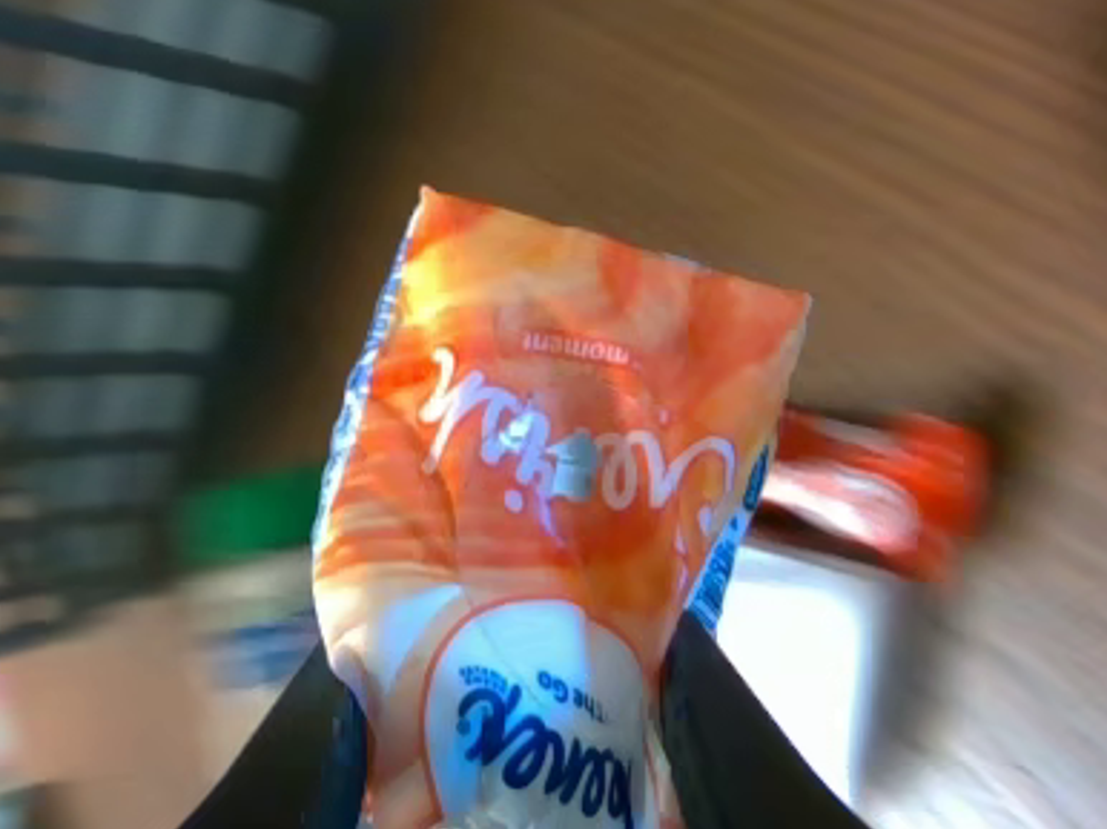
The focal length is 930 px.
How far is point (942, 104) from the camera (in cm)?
18.9
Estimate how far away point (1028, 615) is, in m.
0.17
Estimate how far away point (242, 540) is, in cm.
26.0
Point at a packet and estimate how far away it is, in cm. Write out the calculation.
Location: (552, 434)
Endpoints: (321, 501), (722, 591)
Size in the image = sqrt((722 - 321)^2 + (591 - 501)^2) = 411 px
Actual size: about 4.1 cm
Distance = focal length * actual size / size in the image = 930 * 4.1 / 411 = 9.3 cm
